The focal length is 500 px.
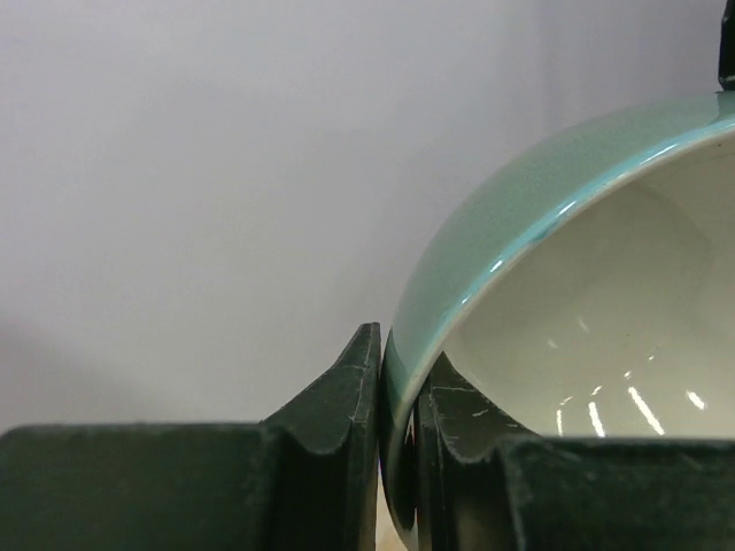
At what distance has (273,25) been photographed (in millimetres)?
395

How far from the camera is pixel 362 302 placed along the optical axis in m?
0.54

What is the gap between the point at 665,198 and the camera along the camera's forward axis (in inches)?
6.12

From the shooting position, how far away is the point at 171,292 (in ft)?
1.66

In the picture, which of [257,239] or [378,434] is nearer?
[378,434]

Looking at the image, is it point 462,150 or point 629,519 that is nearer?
point 629,519

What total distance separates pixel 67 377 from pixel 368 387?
1.833 ft

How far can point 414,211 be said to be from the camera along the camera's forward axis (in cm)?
48.8

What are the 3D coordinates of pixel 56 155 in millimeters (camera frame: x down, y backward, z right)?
(-101, -428, -260)

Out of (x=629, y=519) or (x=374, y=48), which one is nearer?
(x=629, y=519)

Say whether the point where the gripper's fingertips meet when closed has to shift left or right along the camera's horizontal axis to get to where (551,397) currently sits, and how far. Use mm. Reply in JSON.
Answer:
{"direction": "right", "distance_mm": 59}

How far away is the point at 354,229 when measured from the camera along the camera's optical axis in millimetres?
491

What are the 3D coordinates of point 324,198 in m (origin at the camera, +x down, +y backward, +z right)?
(-0.073, -0.472, -0.040)

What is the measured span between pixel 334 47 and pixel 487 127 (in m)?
0.15

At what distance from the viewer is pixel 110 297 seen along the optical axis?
50.3 centimetres

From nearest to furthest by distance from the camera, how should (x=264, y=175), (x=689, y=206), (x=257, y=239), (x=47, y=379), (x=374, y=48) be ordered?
(x=689, y=206)
(x=374, y=48)
(x=264, y=175)
(x=257, y=239)
(x=47, y=379)

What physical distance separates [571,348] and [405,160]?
316mm

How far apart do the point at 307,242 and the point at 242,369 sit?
175mm

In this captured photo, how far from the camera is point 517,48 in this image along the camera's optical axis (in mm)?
419

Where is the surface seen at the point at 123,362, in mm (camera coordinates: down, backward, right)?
(93, -543, -260)

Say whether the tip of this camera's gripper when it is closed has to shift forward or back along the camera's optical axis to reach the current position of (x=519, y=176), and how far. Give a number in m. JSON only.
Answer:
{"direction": "back", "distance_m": 0.046}

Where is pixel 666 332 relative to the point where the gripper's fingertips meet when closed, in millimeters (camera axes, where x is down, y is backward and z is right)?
(1, -23, 99)

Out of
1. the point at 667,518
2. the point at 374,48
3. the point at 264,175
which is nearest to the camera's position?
the point at 667,518

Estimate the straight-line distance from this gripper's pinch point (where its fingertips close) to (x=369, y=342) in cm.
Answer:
2.4

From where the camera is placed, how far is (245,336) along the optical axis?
0.54 metres

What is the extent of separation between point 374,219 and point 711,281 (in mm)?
349

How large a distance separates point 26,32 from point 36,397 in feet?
1.23
